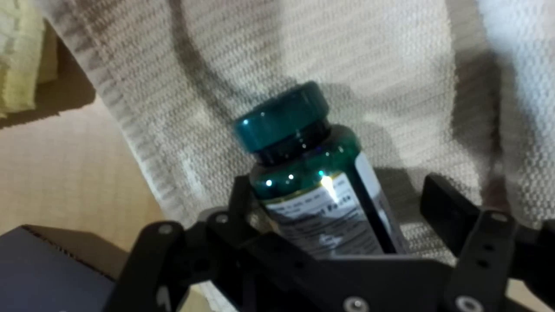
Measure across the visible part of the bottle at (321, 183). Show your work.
Physical span ≈ 4.6 cm
Opposite edges: (266, 212), (367, 160)
Span in pixels = √((367 − 266)² + (212 − 160)²) = 114 px
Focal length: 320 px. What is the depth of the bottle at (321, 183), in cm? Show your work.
Distance = focal length × physical span / span in pixels = 320 × 4.6 / 114 = 12.9 cm
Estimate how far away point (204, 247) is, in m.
0.112
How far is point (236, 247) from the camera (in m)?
0.097
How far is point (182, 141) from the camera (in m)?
0.161
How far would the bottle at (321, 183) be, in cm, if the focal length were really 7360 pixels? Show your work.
Distance = focal length × physical span / span in pixels = 7360 × 4.6 / 114 = 297.0 cm
